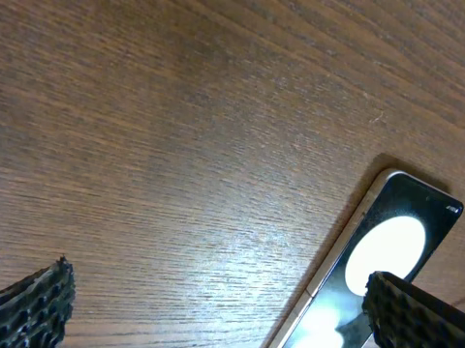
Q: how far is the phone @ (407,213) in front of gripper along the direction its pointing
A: 8.0 centimeters from the fingertips.
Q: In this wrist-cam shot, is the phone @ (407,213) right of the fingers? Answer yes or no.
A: Yes
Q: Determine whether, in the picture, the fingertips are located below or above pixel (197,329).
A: In the picture, the fingertips are above pixel (197,329).
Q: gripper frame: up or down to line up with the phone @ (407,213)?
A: Move the gripper down.
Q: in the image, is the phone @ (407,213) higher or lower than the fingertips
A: In the image, the phone @ (407,213) appears higher than the fingertips.
